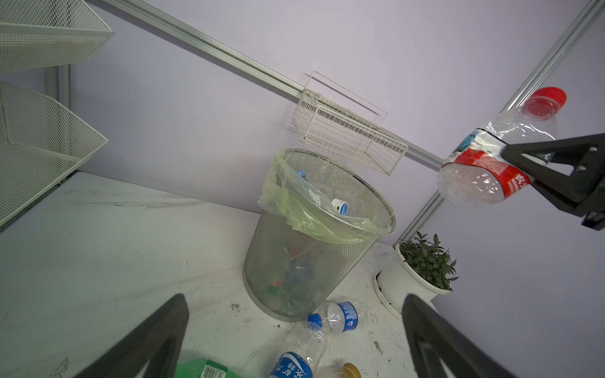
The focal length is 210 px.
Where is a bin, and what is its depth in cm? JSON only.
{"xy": [301, 257], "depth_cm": 37.8}
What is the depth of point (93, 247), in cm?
41.2
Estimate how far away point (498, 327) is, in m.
0.640
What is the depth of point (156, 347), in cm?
7.4
